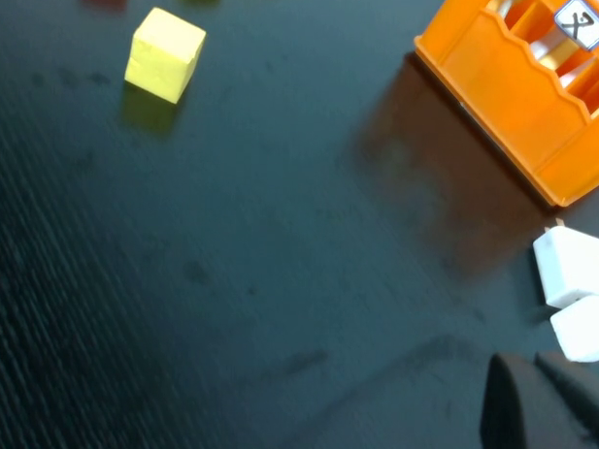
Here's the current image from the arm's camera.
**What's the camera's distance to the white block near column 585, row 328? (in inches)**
15.4 in

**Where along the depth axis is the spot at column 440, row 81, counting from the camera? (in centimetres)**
52.3 cm

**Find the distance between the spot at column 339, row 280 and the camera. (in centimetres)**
35.4 cm

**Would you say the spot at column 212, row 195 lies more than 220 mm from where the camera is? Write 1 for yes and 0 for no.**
1

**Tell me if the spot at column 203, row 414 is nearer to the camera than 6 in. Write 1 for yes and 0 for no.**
0

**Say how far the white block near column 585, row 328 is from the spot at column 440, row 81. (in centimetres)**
24.3 cm

